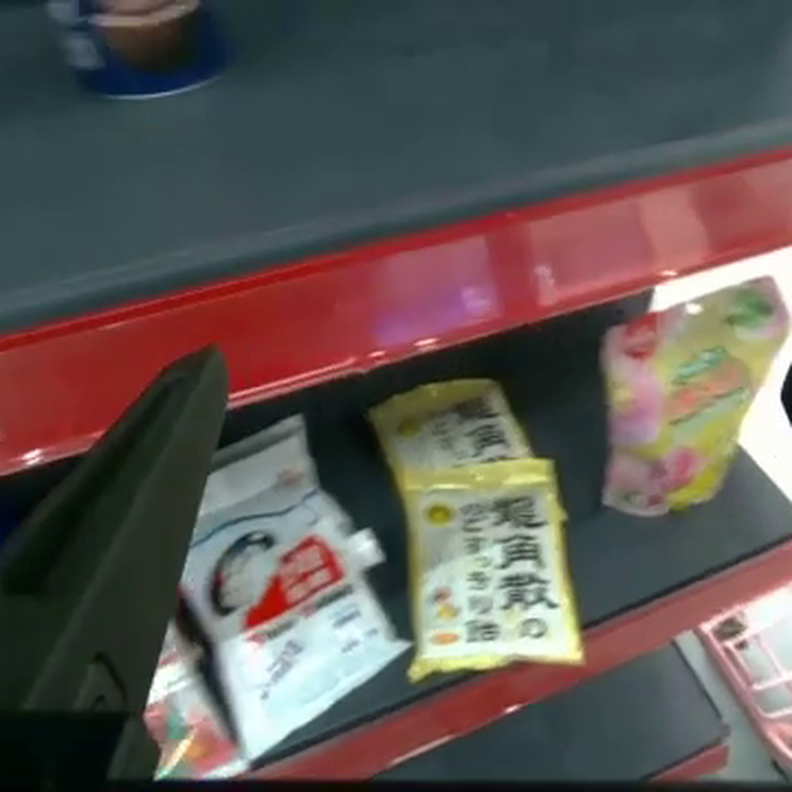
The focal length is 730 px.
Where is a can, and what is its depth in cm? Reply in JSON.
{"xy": [141, 45], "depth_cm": 29.9}
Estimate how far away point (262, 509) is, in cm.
59.9
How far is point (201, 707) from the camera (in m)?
0.52
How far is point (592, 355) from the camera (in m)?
0.79
